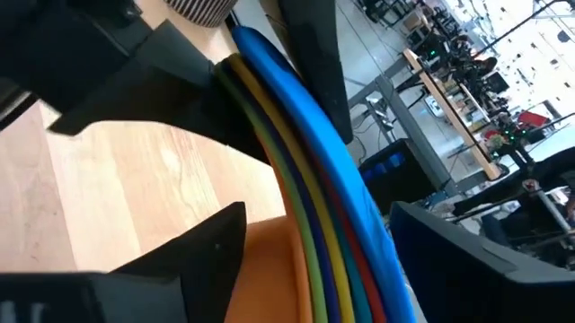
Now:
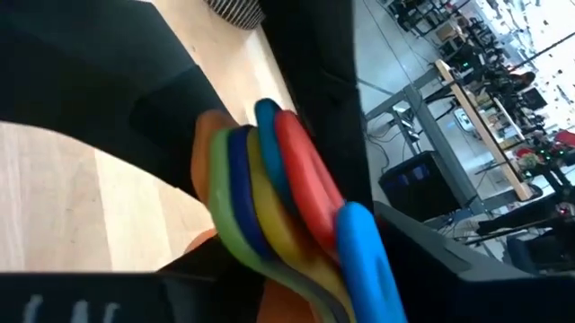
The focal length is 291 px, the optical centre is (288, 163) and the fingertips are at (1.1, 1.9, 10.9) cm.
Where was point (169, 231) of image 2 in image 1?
[140, 237]
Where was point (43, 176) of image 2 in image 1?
out of view
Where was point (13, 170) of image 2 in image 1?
out of view
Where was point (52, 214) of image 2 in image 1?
[8, 230]
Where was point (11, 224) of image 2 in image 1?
out of view
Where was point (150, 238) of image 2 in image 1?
[119, 245]
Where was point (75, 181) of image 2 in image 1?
[32, 193]
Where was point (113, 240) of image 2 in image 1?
[78, 248]
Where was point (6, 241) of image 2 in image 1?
out of view
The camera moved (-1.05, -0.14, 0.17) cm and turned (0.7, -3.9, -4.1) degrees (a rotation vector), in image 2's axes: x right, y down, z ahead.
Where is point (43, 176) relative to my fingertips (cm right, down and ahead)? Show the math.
Same point in image 1: out of view, so can't triangulate
Depth by eye ≈ 20.4 cm
Right of the camera ≈ -17.4 cm
Down from the camera ≈ 0.9 cm
From the fingertips = (right, down, depth) − fingertips = (-17.4, 0.9, 20.4) − (1.1, 1.9, 10.9) = (-18.5, -1.0, 9.5) cm
If I closed now, would that point be between the fingertips? no
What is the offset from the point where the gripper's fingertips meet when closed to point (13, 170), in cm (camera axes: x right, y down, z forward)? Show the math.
Same point in image 1: out of view, so can't triangulate
Depth by eye ≈ 19.5 cm
Right of the camera ≈ -18.7 cm
Down from the camera ≈ 0.5 cm
From the fingertips = (right, down, depth) − fingertips = (-18.7, 0.5, 19.5) − (1.1, 1.9, 10.9) = (-19.8, -1.4, 8.6) cm
If I closed now, would that point be between the fingertips? no
